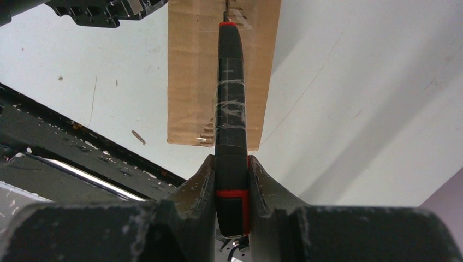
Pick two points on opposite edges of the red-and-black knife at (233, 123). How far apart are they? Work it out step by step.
Actual size: about 1.6 cm
Edge pixels: (216, 124), (245, 123)
Size in pixels = sqrt((245 - 216)^2 + (124 - 123)^2) = 29 px
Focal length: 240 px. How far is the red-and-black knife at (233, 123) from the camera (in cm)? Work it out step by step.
Depth = focal length * actual size / size in pixels = 240 * 1.6 / 29 = 13.2 cm
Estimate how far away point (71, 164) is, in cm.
35.3
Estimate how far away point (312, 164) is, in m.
0.439
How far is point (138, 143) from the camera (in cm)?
36.0
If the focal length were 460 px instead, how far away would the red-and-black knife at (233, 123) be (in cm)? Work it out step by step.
Depth = focal length * actual size / size in pixels = 460 * 1.6 / 29 = 25.4 cm
